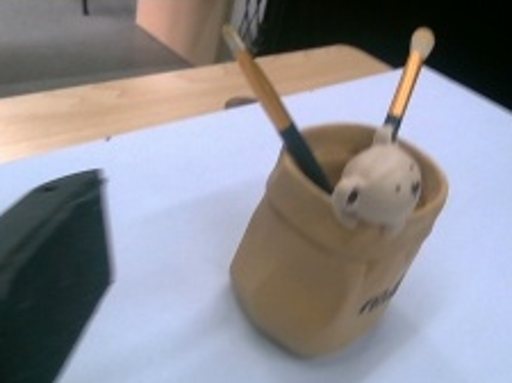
the small cream bear breadth (cm): 3.1
Distance (the small cream bear at [376, 188], the dark-handled makeup brush at [296, 149]) (cm): 4.3
camera-to-dark-handled makeup brush at [296, 149] distance (cm): 19.2
estimated depth of the tan pouch-like cup (cm): 18.9
the small cream bear depth estimate (cm): 15.9
